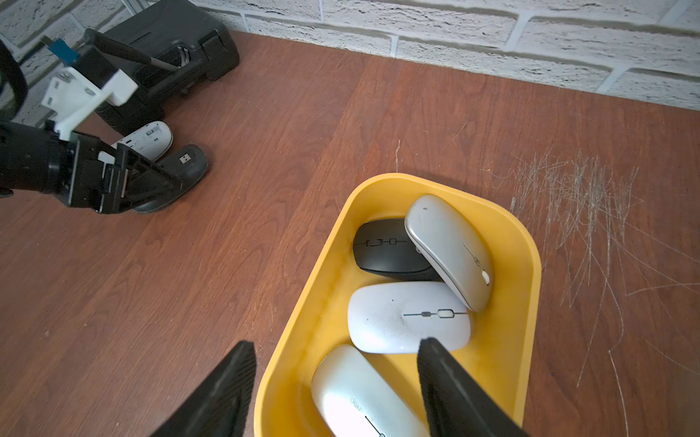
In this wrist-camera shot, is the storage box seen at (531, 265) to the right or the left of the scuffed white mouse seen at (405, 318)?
right
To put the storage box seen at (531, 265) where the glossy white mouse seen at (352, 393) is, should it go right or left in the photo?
left
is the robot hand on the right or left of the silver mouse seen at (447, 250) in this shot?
left
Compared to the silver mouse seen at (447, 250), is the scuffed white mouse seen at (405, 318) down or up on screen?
down
